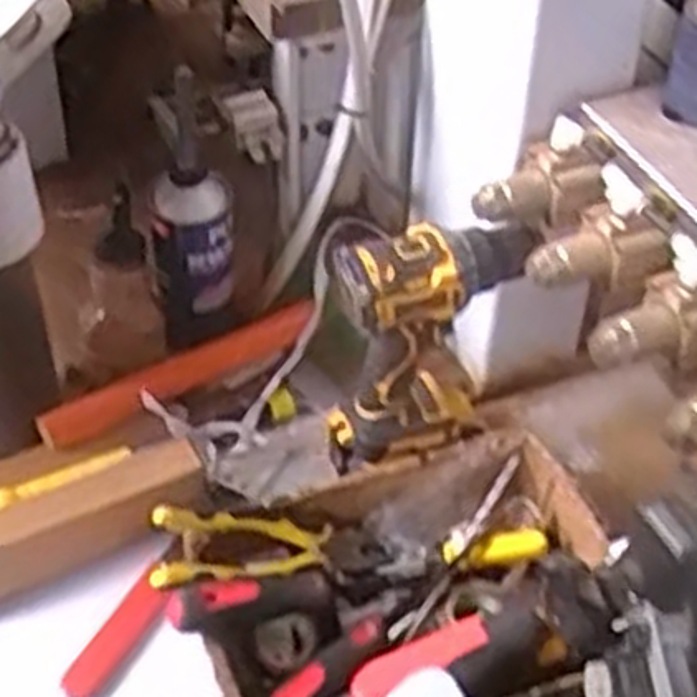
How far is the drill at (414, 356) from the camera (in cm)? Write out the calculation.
Edge pixels: (432, 223), (432, 450)
Physical size ≈ 16.5 cm
Size in pixels = 450 - 223 = 227 px
Focal length ≈ 1200 px
Distance = focal length × physical size / size in pixels = 1200 × 16.5 / 227 = 87.2 cm
